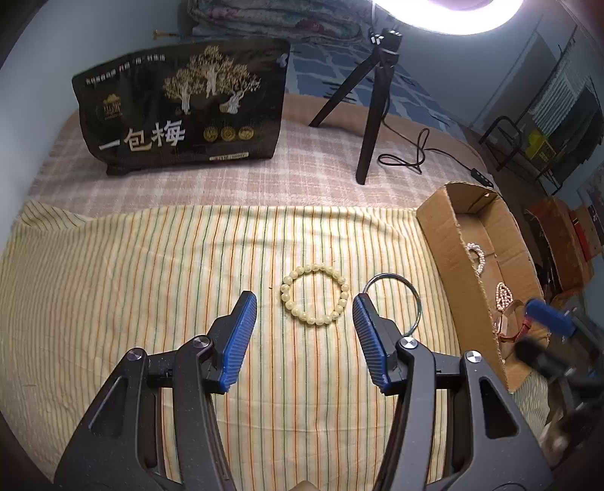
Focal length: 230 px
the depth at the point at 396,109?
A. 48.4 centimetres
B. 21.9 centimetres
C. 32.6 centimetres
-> A
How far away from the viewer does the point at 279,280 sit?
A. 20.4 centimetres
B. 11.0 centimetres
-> A
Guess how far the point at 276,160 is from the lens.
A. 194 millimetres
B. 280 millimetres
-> B
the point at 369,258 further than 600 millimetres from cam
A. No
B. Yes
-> A
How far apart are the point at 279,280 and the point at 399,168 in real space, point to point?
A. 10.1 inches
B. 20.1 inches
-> A
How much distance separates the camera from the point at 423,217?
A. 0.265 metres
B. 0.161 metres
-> A
